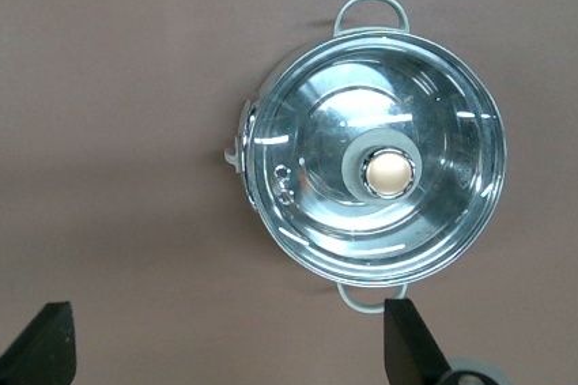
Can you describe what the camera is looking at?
A round pot with a clear glass lid sits on a plain brownish surface, seen from above. Two dark gripper fingers reach in from the bottom edge, and the rest of the surface is mostly empty.
How far ahead of the fingertips is the lidded pot at (377, 172), measured along the gripper's pointing direction? In inches, please.
10.8
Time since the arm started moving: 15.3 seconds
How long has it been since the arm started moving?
It has been 15.3 seconds since the arm started moving.
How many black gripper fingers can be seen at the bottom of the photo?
There are two black gripper fingers.
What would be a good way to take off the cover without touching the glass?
Lift it by the center knob.
